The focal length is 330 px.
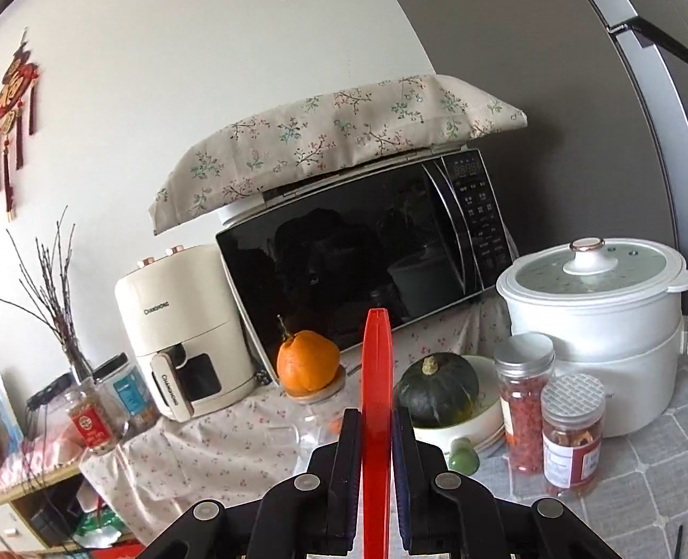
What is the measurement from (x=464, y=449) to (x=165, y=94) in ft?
3.36

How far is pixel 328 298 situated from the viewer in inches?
19.13

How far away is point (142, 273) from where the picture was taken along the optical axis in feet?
1.61

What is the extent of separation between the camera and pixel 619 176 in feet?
1.26

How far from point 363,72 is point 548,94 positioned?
0.50 metres

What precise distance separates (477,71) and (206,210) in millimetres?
650

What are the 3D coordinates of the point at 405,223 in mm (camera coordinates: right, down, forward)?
(91, -86, 492)

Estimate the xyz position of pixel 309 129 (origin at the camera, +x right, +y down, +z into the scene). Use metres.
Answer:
(-0.052, -0.215, 0.437)

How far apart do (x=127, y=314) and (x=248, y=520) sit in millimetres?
574

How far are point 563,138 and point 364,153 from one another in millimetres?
376

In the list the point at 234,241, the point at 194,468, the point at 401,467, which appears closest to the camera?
the point at 401,467

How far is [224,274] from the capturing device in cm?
58.3

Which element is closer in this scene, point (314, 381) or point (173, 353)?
point (314, 381)

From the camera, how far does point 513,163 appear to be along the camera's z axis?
64.0 cm

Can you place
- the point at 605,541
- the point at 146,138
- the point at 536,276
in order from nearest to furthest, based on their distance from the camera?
the point at 605,541 < the point at 536,276 < the point at 146,138

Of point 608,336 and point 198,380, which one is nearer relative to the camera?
point 608,336

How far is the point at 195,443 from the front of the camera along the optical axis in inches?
19.49

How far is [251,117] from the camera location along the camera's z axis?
434 millimetres

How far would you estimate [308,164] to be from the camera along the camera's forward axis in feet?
1.44

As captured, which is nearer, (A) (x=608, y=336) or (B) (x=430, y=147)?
(A) (x=608, y=336)

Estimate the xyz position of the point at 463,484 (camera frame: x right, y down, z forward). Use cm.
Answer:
(2.9, 4.9, 6.5)

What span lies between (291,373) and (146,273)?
12.95 inches

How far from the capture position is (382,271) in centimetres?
49.7
